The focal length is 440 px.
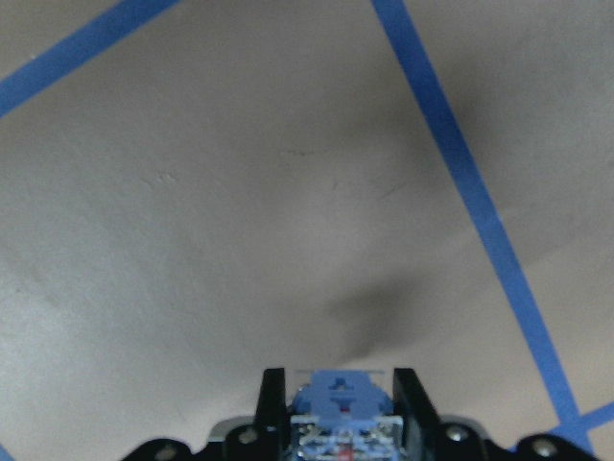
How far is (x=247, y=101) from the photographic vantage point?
16.2cm

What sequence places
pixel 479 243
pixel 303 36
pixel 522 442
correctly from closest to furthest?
pixel 522 442, pixel 303 36, pixel 479 243

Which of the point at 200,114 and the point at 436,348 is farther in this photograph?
the point at 436,348

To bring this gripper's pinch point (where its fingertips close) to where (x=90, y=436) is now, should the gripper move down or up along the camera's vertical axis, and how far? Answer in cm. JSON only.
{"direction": "down", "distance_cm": 3.5}

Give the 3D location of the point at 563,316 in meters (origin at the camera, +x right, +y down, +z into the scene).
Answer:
(0.107, 0.037, 0.188)

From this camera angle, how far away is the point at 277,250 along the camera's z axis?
0.582ft

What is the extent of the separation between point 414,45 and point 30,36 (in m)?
0.135

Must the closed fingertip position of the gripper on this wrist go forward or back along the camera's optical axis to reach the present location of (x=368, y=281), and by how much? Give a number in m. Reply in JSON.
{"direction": "forward", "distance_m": 0.021}

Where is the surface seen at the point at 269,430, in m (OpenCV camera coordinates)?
(-0.011, 0.052, 0.115)

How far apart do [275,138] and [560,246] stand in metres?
0.122

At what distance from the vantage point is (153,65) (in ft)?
0.519

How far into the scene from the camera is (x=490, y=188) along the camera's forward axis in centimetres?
17.2

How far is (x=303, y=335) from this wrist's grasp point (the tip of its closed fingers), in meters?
0.034

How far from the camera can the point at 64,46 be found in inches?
6.13

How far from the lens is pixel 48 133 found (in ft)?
0.536

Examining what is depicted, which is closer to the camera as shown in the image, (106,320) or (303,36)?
(303,36)

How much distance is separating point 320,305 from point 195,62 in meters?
0.105

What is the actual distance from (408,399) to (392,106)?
0.101 m

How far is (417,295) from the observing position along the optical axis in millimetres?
183

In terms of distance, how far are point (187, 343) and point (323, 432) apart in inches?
3.22

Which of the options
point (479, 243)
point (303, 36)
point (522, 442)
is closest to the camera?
point (522, 442)

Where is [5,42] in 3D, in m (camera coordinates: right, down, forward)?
(-0.107, -0.066, 0.155)

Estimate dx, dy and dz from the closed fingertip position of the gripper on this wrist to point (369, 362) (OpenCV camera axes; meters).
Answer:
(0.013, -0.001, 0.030)

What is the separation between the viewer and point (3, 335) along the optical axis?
185 millimetres

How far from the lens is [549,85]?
0.536 ft

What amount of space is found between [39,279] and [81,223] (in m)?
0.031

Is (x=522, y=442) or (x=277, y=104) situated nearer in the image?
(x=522, y=442)
